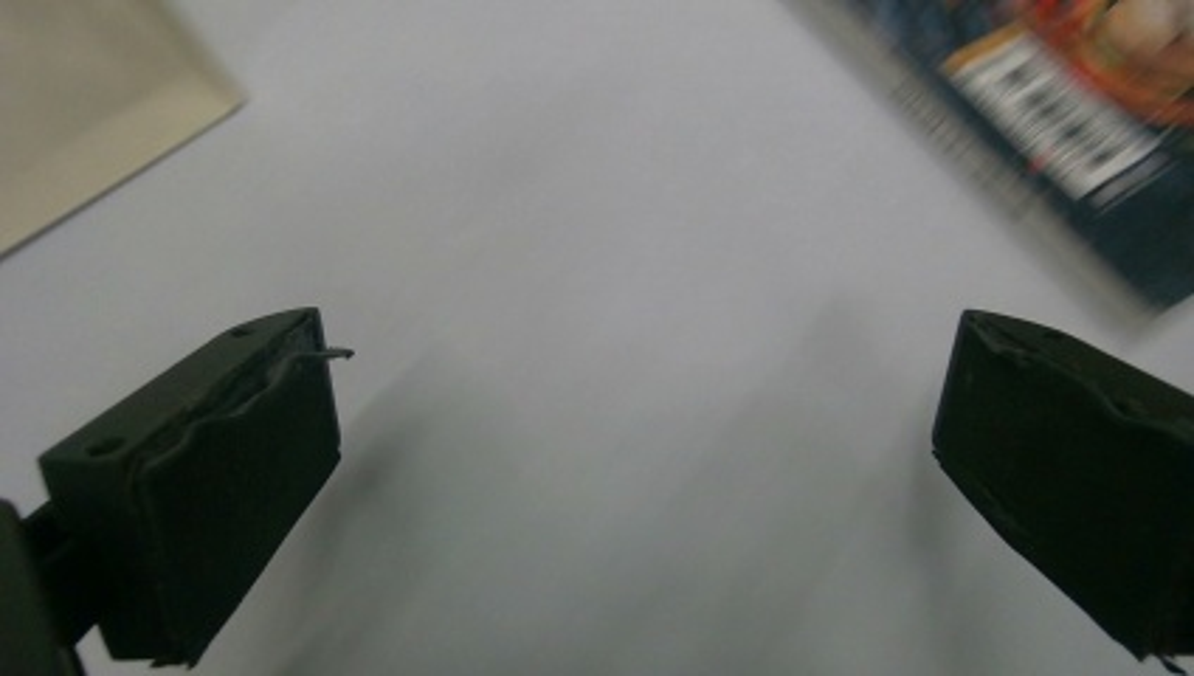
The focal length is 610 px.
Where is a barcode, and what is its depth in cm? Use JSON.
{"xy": [1079, 142], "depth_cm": 12.9}
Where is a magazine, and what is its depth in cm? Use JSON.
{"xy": [1046, 83], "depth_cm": 13.4}
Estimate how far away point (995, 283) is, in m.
0.12
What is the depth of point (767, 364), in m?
0.11
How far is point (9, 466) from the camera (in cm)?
10.3
